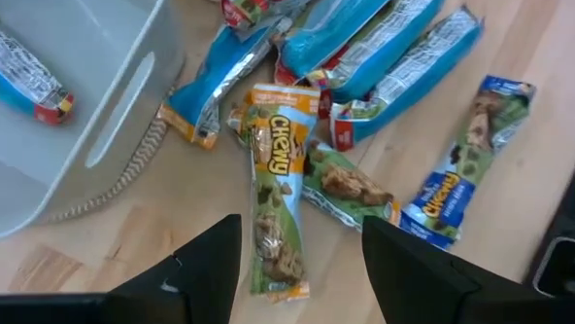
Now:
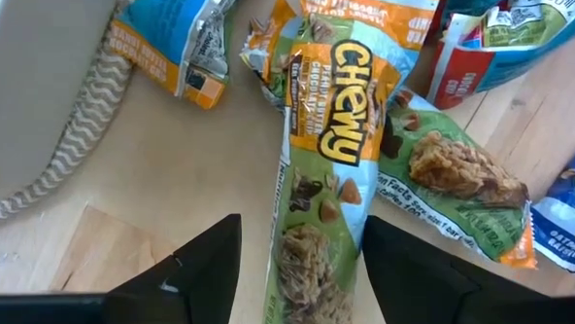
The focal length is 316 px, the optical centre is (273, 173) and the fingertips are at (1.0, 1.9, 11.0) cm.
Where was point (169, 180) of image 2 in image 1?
[184, 189]
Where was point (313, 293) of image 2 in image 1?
[275, 250]
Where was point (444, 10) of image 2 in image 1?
[331, 99]
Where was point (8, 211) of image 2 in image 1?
[91, 206]
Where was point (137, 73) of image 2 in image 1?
[169, 130]
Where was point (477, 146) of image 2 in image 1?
[357, 170]
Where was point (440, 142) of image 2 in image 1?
[335, 168]
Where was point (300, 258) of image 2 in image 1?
[266, 230]
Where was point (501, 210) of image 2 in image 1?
[373, 207]
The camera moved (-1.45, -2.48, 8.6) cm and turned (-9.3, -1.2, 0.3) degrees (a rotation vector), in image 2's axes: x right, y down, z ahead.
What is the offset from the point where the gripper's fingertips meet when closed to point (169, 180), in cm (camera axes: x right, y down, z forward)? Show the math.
Match in image 1: (184, 189)
Lens distortion: small
Without the rotation = (184, 189) rotated by (9.3, 1.2, -0.3) degrees = (191, 138)
Parallax in y = 138 - 180 = -42 px
Pixels from centre = 138 - 173 = -35 px
Depth = (focal length * move down - pixels from centre * move ahead) / parallax = (316 * (-2.48) - (-35) * 8.6) / (-42) = (-783.68 - (-301)) / (-42) = -482.68 / (-42) = 11.5 cm
Right of the camera = (x - centre x) * depth / focal length = (169 - 273) * 11.5 / 316 = -3.8 cm
Down from the camera = (y - centre y) * depth / focal length = (180 - 173) * 11.5 / 316 = 0.3 cm
Offset = (right, down, depth) - fingertips = (-3.8, 0.3, 11.5) - (1.0, 1.9, 11.0) = (-4.8, -1.6, 0.5) cm
Between the fingers? maybe
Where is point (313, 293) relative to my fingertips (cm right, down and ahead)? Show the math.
Match in image 1: (275, 250)
Lens distortion: small
Without the rotation = (275, 250) rotated by (9.3, 1.2, -0.3) degrees = (282, 197)
Parallax in y = 197 - 293 = -96 px
Pixels from centre = 197 - 173 = 24 px
Depth = (focal length * move down - pixels from centre * move ahead) / parallax = (316 * (-2.48) - 24 * 8.6) / (-96) = (-783.68 - 206.4) / (-96) = -990.08 / (-96) = 10.3 cm
Right of the camera = (x - centre x) * depth / focal length = (313 - 273) * 10.3 / 316 = 1.3 cm
Down from the camera = (y - centre y) * depth / focal length = (293 - 173) * 10.3 / 316 = 3.9 cm
Offset = (right, down, depth) - fingertips = (1.3, 3.9, 10.3) - (1.0, 1.9, 11.0) = (0.3, 2.0, -0.7) cm
Between the fingers? maybe
